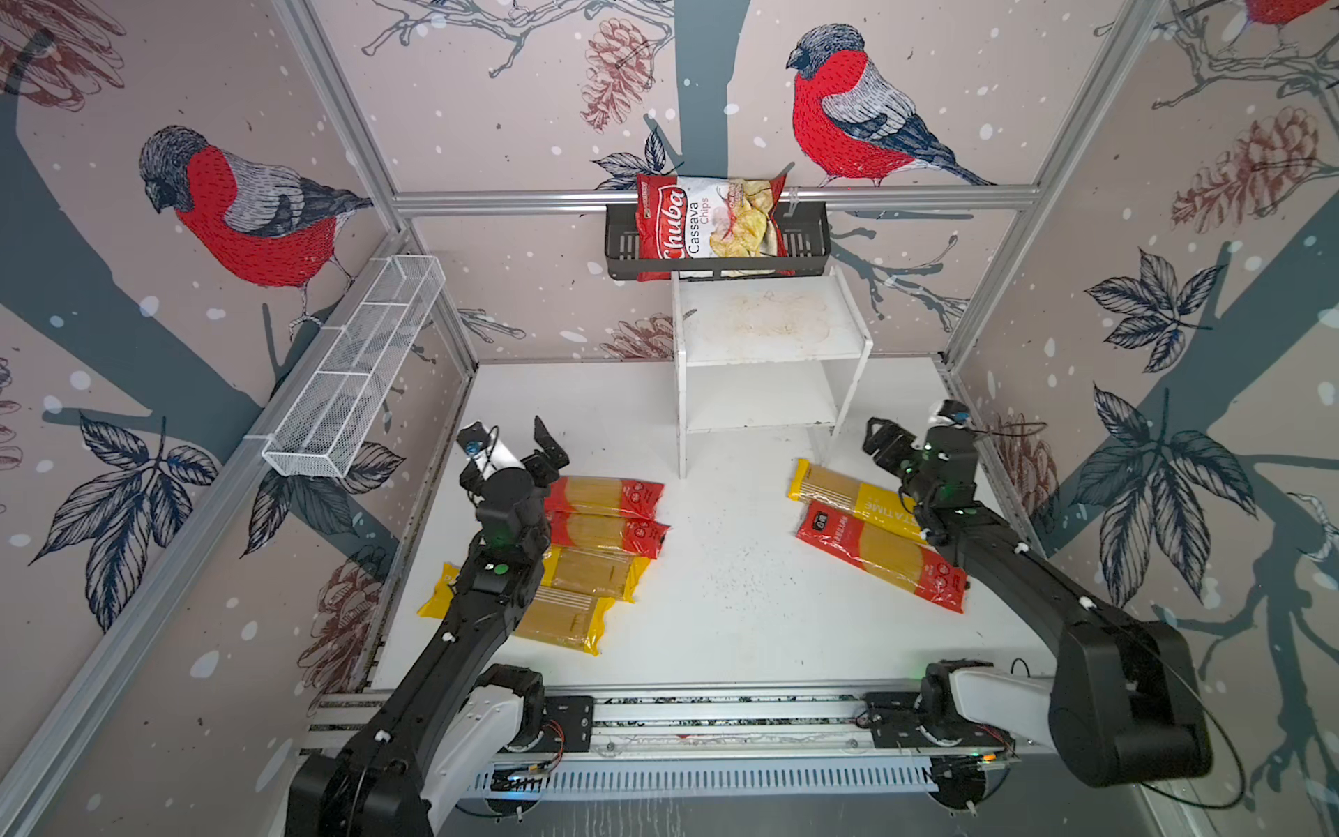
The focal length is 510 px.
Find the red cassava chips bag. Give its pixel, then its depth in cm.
(678, 216), 88.1 cm
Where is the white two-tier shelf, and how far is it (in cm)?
(782, 355), 78.2 cm
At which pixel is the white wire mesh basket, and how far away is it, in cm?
(364, 354), 81.7 cm
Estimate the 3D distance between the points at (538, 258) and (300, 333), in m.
0.46
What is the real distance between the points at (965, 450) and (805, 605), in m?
0.39
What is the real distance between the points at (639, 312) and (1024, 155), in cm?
79.9
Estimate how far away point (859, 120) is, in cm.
88.1
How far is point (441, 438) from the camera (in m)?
1.16
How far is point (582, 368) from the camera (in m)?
1.26
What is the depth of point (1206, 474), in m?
0.66
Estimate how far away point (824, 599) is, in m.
0.87
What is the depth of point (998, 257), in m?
1.05
